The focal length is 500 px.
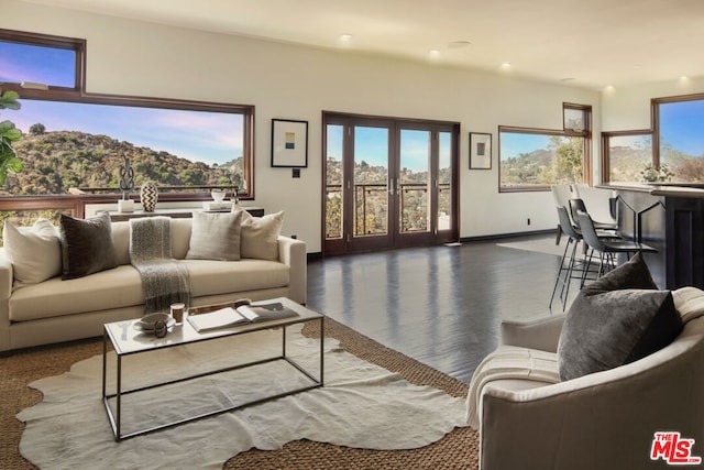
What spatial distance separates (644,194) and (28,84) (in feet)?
19.7

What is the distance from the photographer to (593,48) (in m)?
7.05

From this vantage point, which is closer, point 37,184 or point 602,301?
point 602,301

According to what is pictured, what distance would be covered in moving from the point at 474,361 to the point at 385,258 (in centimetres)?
398

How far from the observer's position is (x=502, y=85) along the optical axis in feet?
29.4

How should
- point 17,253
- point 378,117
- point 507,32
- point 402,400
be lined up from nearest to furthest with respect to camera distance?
point 402,400
point 17,253
point 507,32
point 378,117

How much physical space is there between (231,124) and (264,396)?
14.8ft

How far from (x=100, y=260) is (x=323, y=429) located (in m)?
2.35

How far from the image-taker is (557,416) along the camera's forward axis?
138 centimetres

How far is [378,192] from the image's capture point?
773cm

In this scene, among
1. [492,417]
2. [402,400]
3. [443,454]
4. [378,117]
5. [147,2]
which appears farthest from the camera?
[378,117]

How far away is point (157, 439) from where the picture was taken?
220cm

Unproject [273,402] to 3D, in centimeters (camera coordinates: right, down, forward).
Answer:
(-41, 86, 256)

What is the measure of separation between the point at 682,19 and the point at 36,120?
725 cm

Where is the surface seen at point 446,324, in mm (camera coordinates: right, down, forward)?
(743, 704, 3914)

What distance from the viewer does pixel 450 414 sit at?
7.92 feet

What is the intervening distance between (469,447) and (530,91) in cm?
860

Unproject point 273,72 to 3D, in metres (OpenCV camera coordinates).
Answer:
(-1.04, -2.15, 6.55)

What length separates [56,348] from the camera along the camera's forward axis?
3.34 metres

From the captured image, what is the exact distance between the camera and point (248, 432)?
2250 mm

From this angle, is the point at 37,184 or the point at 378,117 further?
the point at 378,117

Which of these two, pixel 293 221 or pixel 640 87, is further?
pixel 640 87

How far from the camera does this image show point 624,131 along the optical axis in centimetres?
1024
